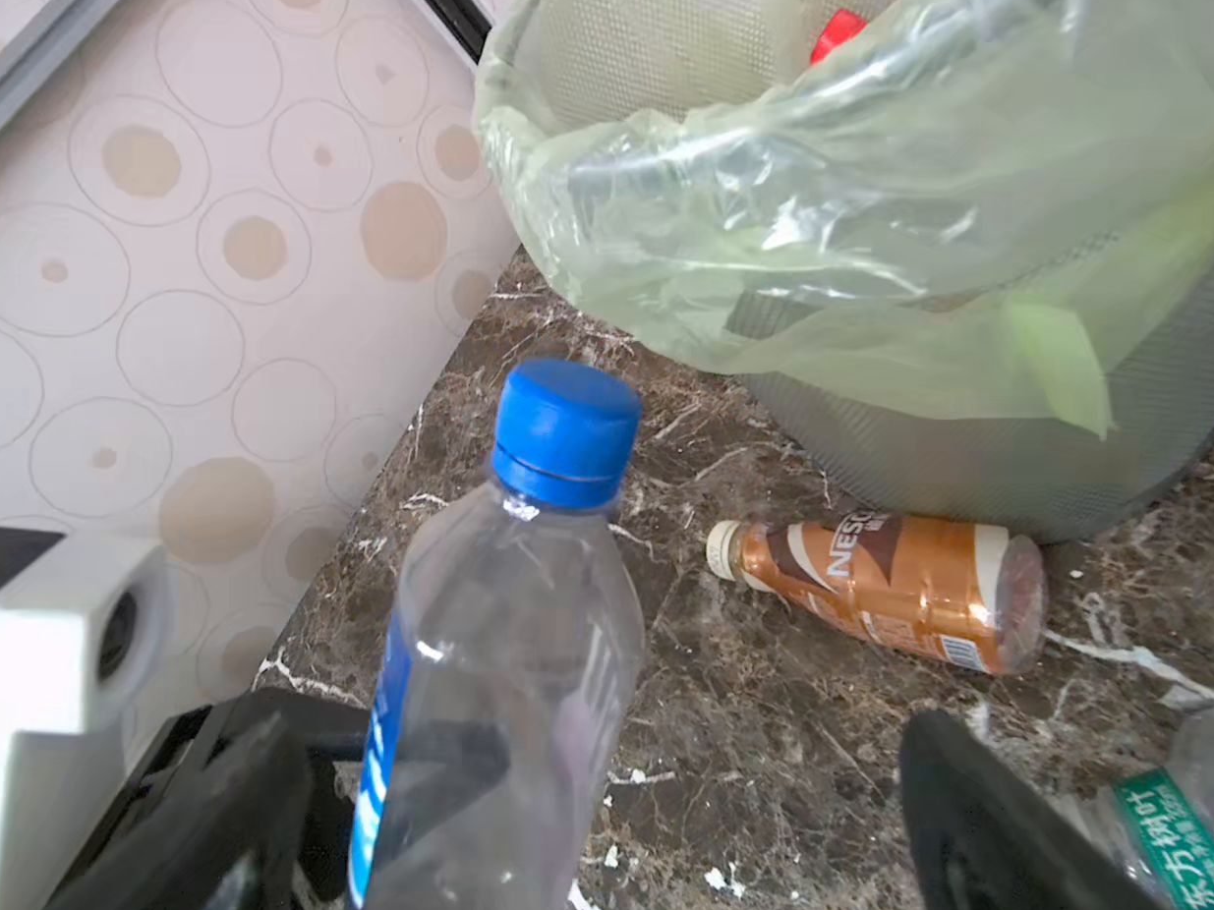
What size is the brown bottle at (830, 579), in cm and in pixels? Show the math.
Actual size ≈ 16.1 cm
Opposite edges: (709, 564), (1043, 606)
Size in the image = sqrt((1043 - 709)^2 + (606 - 564)^2) = 337 px
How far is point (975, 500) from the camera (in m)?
0.290
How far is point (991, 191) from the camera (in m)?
0.128
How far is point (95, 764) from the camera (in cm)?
16.2
